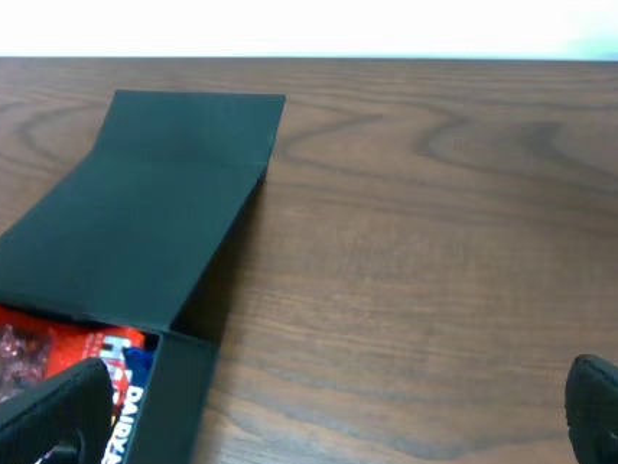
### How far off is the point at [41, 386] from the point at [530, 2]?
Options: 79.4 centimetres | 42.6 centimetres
42.6 centimetres

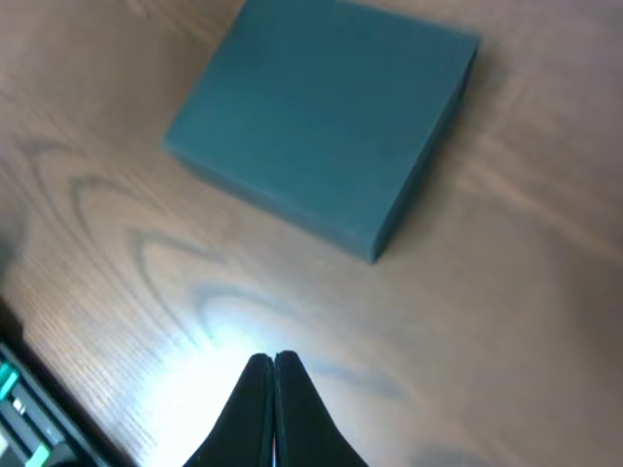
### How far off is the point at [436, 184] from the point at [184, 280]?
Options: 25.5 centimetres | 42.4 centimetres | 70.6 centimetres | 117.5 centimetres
25.5 centimetres

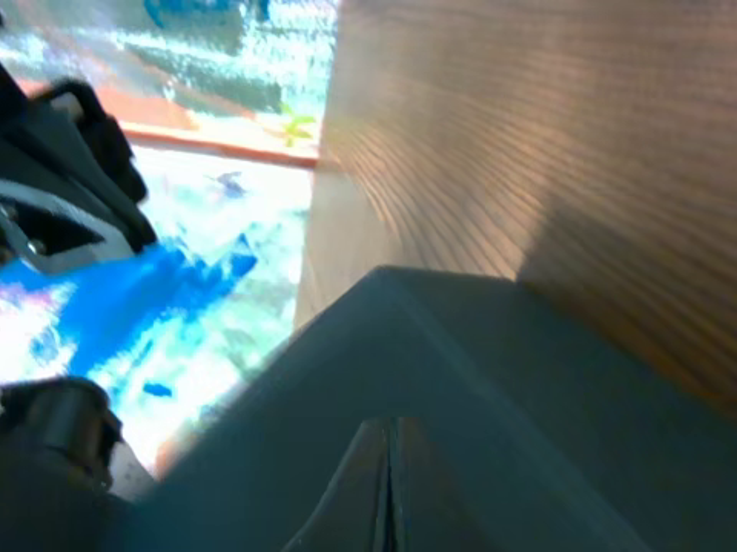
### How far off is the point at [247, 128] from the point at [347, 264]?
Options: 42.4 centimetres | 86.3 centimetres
42.4 centimetres

